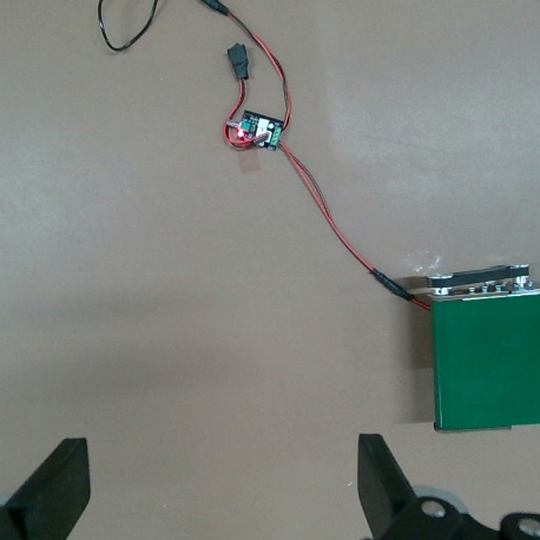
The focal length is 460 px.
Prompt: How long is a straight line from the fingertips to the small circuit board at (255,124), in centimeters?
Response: 44.5 centimeters

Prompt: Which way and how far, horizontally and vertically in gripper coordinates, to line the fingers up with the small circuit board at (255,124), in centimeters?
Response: right: 1.0 centimeters, up: 20.5 centimeters

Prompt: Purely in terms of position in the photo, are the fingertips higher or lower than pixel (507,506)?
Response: higher

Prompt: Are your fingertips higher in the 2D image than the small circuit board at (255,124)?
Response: no

